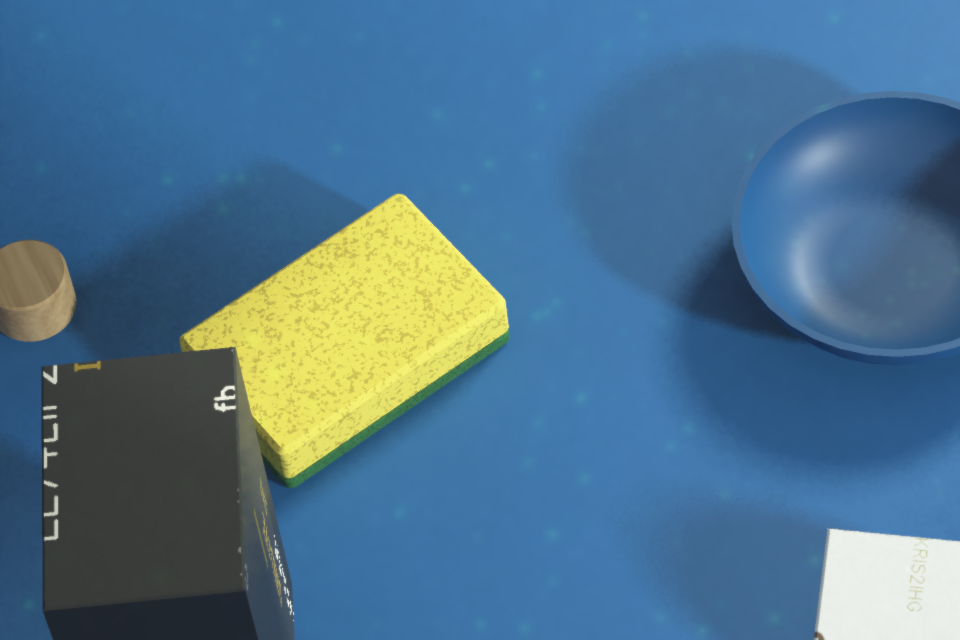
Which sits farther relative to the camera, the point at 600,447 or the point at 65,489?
the point at 600,447

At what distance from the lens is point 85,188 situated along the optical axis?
1.439 m

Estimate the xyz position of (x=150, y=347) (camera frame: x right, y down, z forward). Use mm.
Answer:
(-122, 10, 1396)

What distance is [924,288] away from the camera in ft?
4.524

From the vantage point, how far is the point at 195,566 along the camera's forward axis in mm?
1162

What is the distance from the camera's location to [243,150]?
1.443 metres

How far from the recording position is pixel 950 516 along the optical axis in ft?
4.361

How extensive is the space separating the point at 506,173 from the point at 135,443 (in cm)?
28.3

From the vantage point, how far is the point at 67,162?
4.746ft

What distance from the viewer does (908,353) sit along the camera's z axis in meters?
1.332

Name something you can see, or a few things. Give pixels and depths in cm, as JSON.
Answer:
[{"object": "box", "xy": [158, 504], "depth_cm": 117.5}, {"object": "bowl", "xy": [859, 227], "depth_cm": 139.6}]

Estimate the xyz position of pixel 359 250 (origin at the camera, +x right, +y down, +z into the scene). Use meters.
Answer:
(-0.044, -0.026, 1.381)

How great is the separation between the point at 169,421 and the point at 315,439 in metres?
0.156

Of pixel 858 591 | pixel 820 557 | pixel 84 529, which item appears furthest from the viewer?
pixel 820 557

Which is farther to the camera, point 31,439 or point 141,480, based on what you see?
point 31,439

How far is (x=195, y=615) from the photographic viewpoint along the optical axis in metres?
1.167

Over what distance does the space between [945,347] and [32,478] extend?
1.094 ft

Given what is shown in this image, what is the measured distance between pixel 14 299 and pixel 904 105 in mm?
337
